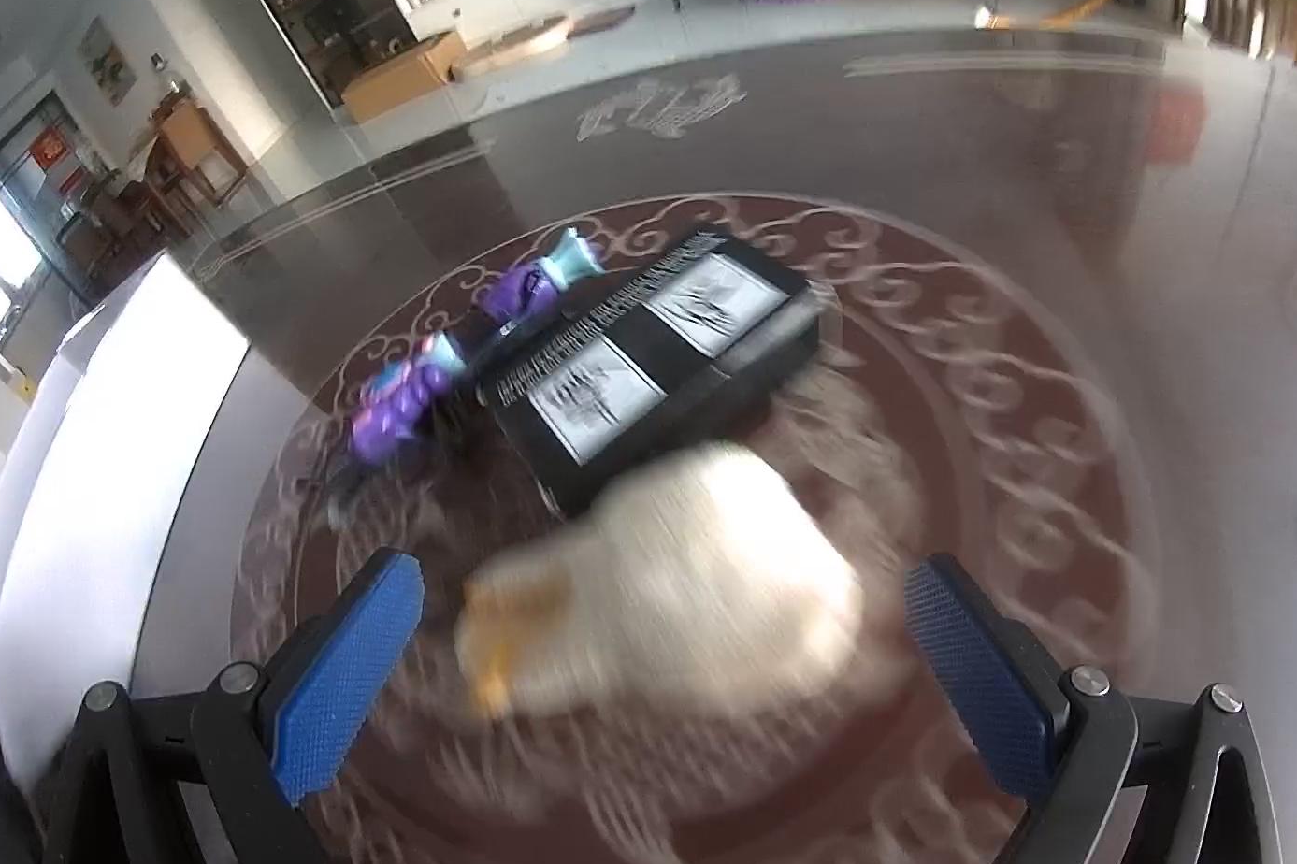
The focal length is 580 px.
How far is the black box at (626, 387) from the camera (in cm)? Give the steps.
Real size ≈ 10.2 cm
Edges: (524, 458), (794, 272)
Apparent size = √((794 - 524)² + (458 - 272)²) = 328 px
Distance = focal length × real size / apparent size = 580 × 10.2 / 328 = 18.0 cm
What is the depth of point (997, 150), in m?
0.236
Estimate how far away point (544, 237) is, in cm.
29.6
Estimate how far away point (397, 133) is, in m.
2.224
